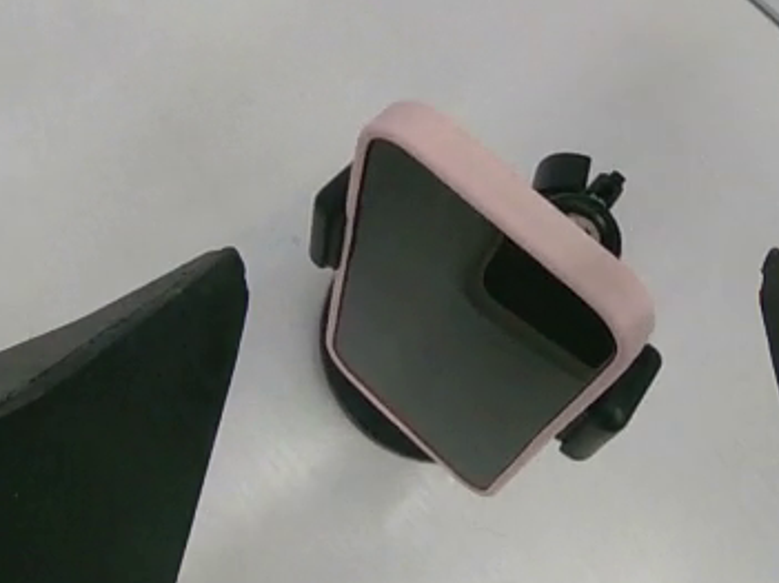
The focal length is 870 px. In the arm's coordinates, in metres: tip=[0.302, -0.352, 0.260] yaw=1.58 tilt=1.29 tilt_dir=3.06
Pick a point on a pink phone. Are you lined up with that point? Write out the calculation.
Pink phone: at (489, 320)
Spot straight below the gripper: (381, 383)
Offset right in the image ≈ 0.013 m
Offset up in the image ≈ 0.004 m
Image right, in the arm's axes = (cos(yaw), sin(yaw)) = (cos(1.58), sin(1.58)) = (-0.009, 1.000)
Image up, in the arm's axes = (-sin(yaw), cos(yaw)) = (-1.000, -0.009)
Move = offset right × image right + offset up × image up = 0.013 × (-0.009, 1.000) + 0.004 × (-1.000, -0.009) = (-0.004, 0.013) m
Goal = tip + move = (0.302, -0.352) + (-0.004, 0.013) = (0.298, -0.339) m
Distance to move = √((-0.004)² + 0.013²) = 0.014 m
Lined up (within 0.02 m)? 0.014 < 0.02, so yes
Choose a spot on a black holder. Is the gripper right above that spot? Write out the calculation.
Black holder: at (562, 176)
Spot straight below the gripper: (381, 383)
Offset right in the image ≈ 0.048 m
Offset up in the image ≈ 0.061 m
Image right, in the arm's axes = (cos(yaw), sin(yaw)) = (cos(1.58), sin(1.58)) = (-0.009, 1.000)
Image up, in the arm's axes = (-sin(yaw), cos(yaw)) = (-1.000, -0.009)
Move = offset right × image right + offset up × image up = 0.048 × (-0.009, 1.000) + 0.061 × (-1.000, -0.009) = (-0.061, 0.047) m
Goal = tip + move = (0.302, -0.352) + (-0.061, 0.047) = (0.241, -0.305) m
Distance to move = √((-0.061)² + 0.047²) = 0.077 m
Lined up (within 0.02 m)? 0.077 ≥ 0.02, so no
